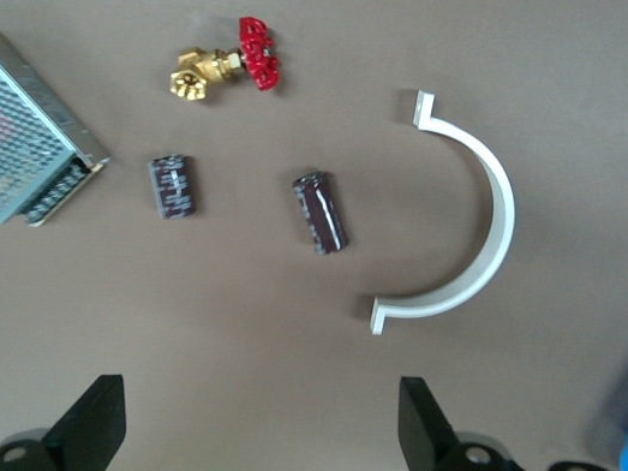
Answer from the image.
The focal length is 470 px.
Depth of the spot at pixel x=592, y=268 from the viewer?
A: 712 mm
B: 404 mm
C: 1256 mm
B
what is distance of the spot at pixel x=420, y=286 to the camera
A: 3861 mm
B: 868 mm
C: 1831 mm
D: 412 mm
D
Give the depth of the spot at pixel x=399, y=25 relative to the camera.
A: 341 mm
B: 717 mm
A
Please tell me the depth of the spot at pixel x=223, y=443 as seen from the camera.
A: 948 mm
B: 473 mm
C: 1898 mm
B
